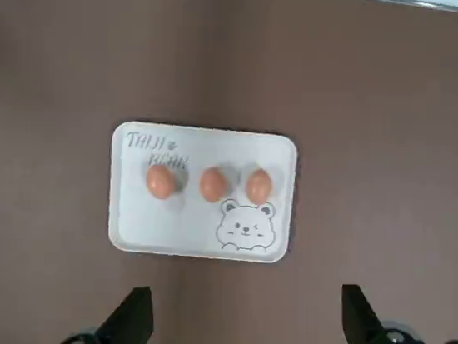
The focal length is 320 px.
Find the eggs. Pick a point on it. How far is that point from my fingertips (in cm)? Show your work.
Where the fingertips would meet: pixel (249, 286), depth: about 15.6 cm
Eggs: pixel (213, 184), depth: about 52.4 cm
Forward = object depth - fingertip depth = 52.4 - 15.6 = 36.8 cm
Right of the fingertips: about -7.9 cm
Down from the fingertips: about -3.7 cm
Straight-line distance = sqrt(forward^2 + right^2 + down^2) = sqrt(36.8^2 + (-7.9)^2 + (-3.7)^2) = 37.8 cm
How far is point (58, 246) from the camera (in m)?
0.563
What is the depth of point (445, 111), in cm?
55.4
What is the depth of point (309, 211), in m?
0.567
